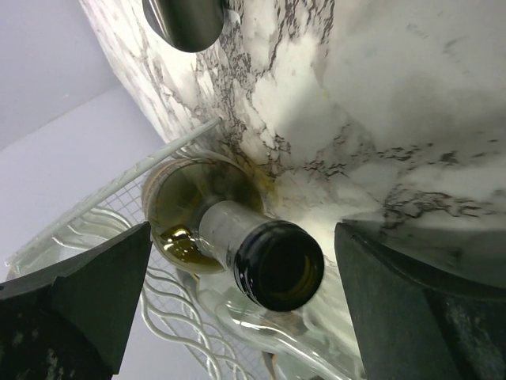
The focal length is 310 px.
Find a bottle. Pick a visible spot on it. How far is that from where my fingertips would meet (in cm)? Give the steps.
Where the fingertips would meet: pixel (243, 233), depth ≈ 14.9 cm
Bottle: pixel (202, 205), depth ≈ 17.1 cm
Ahead = object depth - fingertip depth = 17.1 - 14.9 = 2.2 cm
Right of the fingertips ≈ -2.3 cm
Down from the fingertips ≈ -1.2 cm
Total distance = √(ahead² + right² + down²) = √(2.2² + (-2.3)² + (-1.2)²) = 3.4 cm
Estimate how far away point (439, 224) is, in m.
0.09
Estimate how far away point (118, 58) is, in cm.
42.9
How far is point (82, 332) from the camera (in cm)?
8.9
